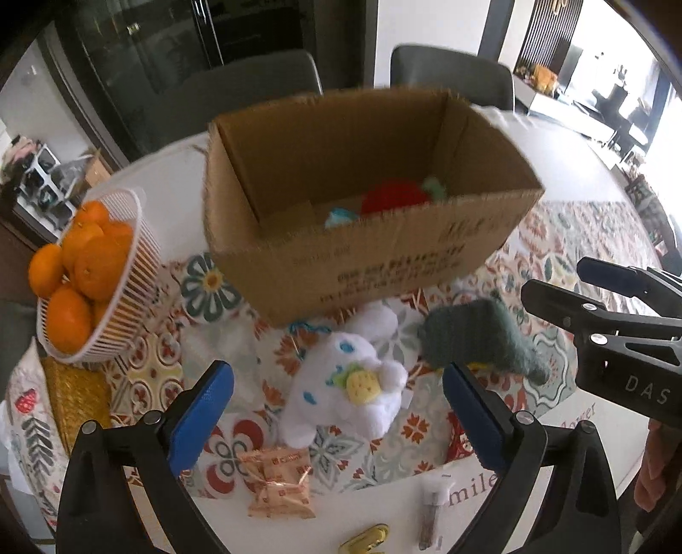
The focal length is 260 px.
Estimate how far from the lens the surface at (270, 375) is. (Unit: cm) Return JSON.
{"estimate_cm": 24.4}
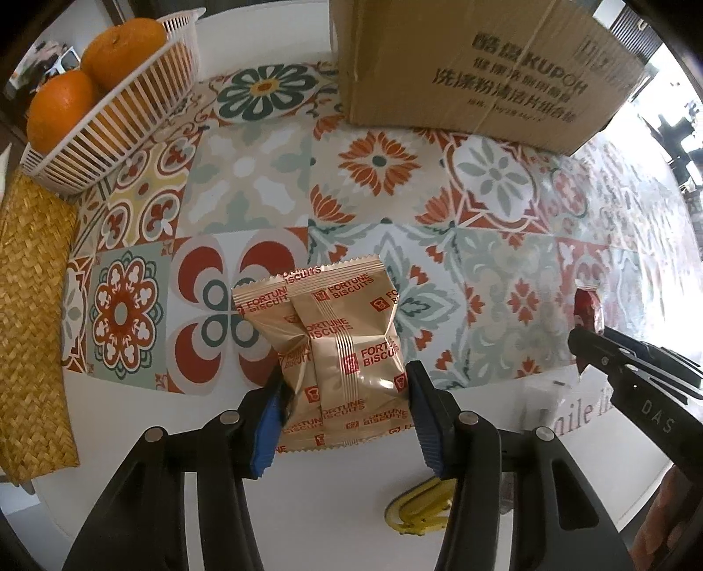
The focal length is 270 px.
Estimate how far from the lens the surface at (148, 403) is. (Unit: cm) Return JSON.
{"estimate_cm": 13.1}
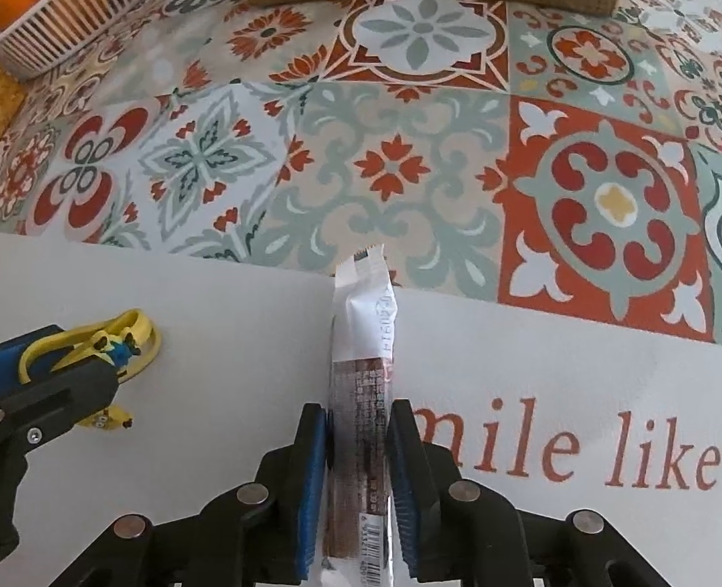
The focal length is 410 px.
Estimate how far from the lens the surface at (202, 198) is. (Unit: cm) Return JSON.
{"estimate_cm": 16.9}
